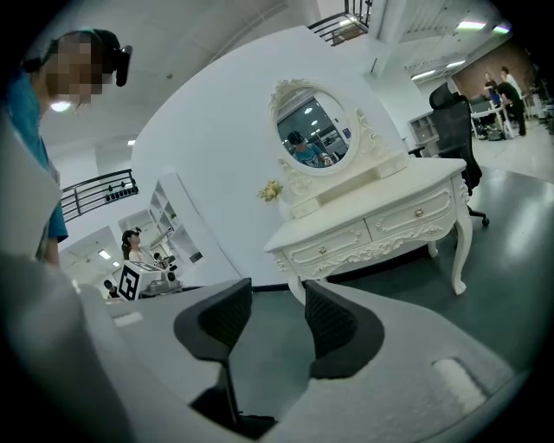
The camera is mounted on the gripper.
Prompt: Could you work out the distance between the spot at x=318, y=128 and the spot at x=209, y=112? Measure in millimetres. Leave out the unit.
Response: 979

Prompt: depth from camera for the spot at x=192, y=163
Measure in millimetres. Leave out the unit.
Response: 1197

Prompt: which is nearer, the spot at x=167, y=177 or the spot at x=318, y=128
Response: spot at x=318, y=128

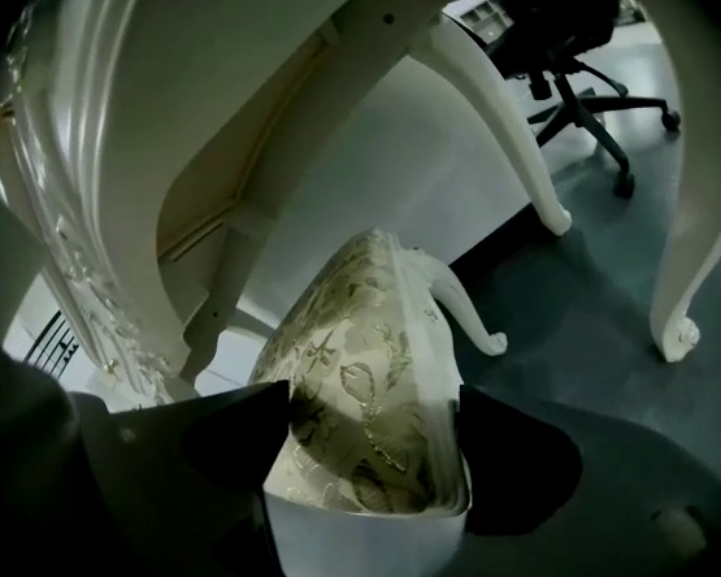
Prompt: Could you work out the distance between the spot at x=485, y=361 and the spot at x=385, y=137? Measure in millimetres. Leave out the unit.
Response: 561

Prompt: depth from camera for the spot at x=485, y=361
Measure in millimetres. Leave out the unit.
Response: 416

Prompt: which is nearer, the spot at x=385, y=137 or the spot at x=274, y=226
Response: spot at x=385, y=137

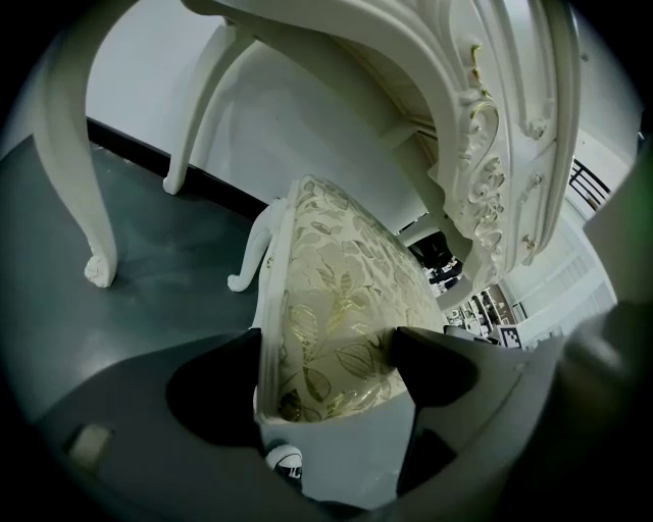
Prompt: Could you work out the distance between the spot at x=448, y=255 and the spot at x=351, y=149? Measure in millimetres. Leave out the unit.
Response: 956

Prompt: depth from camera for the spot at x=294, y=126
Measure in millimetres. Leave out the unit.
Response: 357

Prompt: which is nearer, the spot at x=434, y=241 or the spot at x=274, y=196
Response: spot at x=274, y=196

